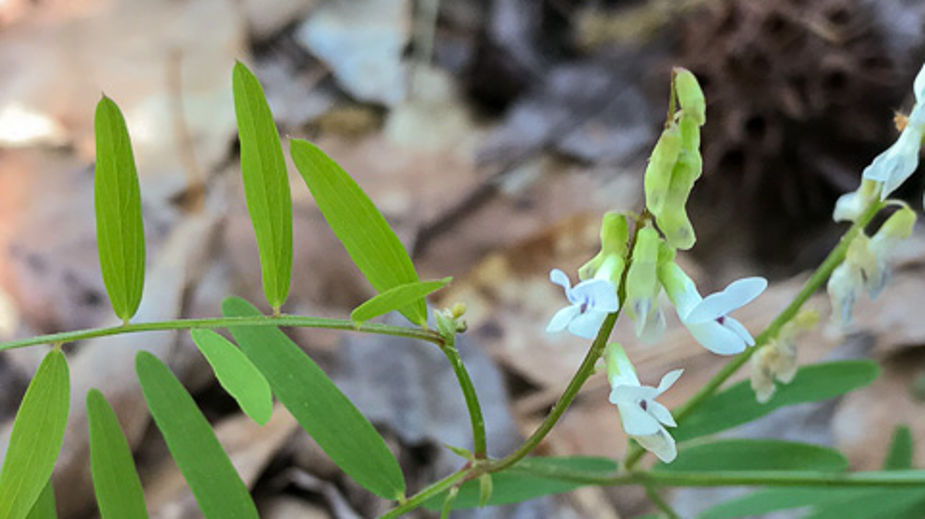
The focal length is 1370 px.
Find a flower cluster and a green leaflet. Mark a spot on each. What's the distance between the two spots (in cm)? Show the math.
Flower cluster: at (654, 277), depth ≈ 9.5 cm
Green leaflet: at (264, 185), depth ≈ 10.1 cm
Difference in the image plane ≈ 2.9 cm
Depth difference = 10.1 - 9.5 = 0.6 cm
Distance = √(difference in the image plane² + depth difference²) = √(2.9² + 0.6²) = 3.0 cm
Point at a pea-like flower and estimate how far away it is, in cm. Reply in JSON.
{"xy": [641, 404], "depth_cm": 10.2}
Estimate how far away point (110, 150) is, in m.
0.10
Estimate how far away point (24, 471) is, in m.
0.10
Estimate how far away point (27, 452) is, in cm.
9.9
